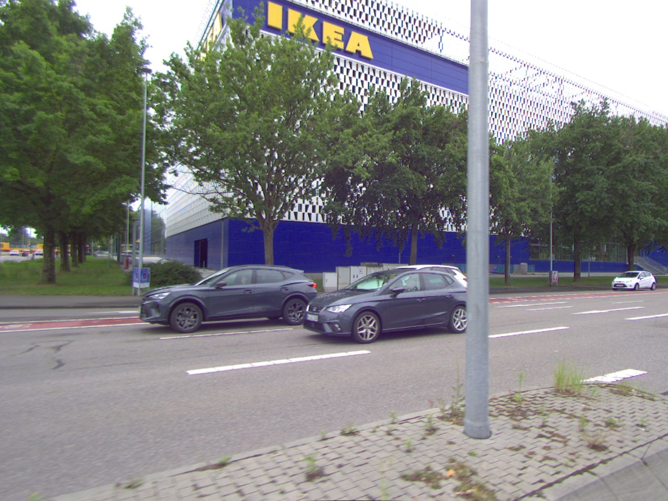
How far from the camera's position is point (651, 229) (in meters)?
40.4

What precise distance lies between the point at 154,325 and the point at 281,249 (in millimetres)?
28161

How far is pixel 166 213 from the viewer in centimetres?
7118

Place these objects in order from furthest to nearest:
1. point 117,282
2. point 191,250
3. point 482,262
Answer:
point 191,250 → point 117,282 → point 482,262

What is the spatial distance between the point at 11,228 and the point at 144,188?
3050cm

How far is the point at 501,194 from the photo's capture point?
26.6 metres

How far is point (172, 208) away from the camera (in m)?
64.7

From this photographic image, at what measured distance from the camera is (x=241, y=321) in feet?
35.0

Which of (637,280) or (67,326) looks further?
(637,280)

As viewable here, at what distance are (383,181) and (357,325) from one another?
16446 mm

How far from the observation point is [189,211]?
5180cm

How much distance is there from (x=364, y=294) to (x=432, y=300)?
1708 millimetres

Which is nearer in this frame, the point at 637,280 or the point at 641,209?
the point at 637,280

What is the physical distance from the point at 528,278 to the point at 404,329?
32.5 m

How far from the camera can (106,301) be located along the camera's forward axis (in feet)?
53.8

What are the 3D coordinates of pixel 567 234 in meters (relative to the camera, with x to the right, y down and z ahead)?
(20.72, -1.38, 35.30)

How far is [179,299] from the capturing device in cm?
978

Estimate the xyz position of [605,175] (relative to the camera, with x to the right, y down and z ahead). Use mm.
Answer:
(23141, -6174, 33762)

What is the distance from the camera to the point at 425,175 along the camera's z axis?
1025 inches

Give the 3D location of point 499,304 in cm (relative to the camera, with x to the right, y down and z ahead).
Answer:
(624, 198, 1510)

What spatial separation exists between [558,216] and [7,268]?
4537 cm

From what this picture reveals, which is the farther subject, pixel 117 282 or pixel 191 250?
pixel 191 250

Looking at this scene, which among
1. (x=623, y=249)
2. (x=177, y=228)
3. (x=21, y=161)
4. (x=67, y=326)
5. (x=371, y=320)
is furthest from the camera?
(x=177, y=228)
